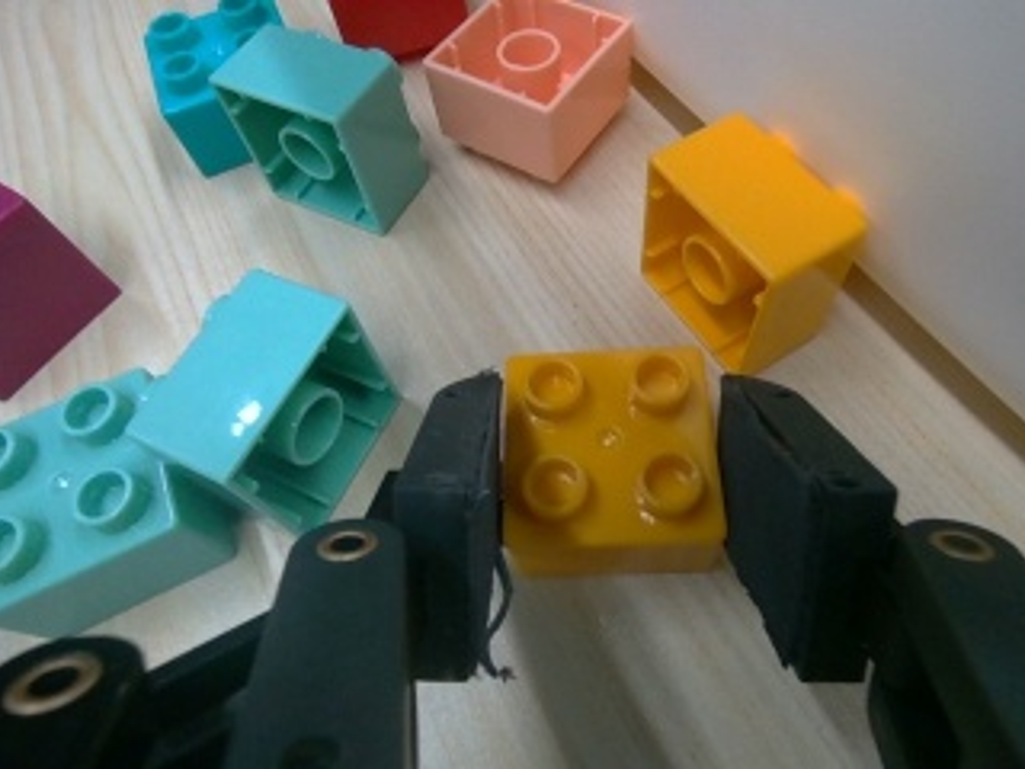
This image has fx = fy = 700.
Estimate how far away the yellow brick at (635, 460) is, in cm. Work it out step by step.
Real size ~ 2.7 cm
Opposite edges: (509, 464), (717, 458)
Apparent size = sqrt((717 - 509)**2 + (464 - 458)**2) = 208 px
Depth = focal length * real size / apparent size = 700 * 2.7 / 208 = 9.1 cm
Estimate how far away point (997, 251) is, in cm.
9.5
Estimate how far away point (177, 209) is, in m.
0.16
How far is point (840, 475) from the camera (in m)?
0.07
